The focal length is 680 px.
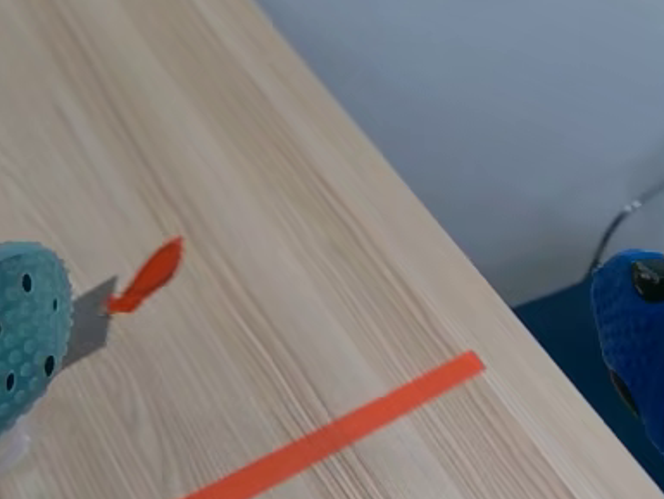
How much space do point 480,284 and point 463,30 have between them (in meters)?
0.50

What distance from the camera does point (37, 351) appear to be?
0.351ft

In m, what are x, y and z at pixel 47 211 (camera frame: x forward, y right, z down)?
(0.510, -0.206, -0.028)

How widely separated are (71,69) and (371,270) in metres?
0.32

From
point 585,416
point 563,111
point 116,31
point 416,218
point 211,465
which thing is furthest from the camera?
point 563,111

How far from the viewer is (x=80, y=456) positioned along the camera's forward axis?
406 millimetres

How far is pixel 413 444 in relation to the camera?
18.44 inches

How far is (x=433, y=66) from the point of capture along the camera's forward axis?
3.251 ft

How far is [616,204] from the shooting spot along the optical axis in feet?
3.98

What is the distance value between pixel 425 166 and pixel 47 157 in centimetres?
71.0

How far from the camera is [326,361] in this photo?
49.2 cm

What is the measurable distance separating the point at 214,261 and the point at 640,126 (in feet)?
2.76

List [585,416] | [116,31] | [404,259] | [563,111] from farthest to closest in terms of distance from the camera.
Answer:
[563,111], [116,31], [404,259], [585,416]

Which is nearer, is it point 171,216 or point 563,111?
point 171,216

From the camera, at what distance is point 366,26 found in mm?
941

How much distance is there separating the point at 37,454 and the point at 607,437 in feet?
1.33

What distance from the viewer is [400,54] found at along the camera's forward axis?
97.5 cm

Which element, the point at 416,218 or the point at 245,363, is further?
the point at 416,218

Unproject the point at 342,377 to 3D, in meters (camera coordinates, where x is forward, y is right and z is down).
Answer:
(0.488, 0.008, 0.092)

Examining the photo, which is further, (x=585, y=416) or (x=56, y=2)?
(x=56, y=2)

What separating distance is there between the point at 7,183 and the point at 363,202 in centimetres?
28.1

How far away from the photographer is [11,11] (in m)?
0.64

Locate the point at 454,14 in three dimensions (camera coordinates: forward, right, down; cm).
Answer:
(92.7, 17.1, -32.6)
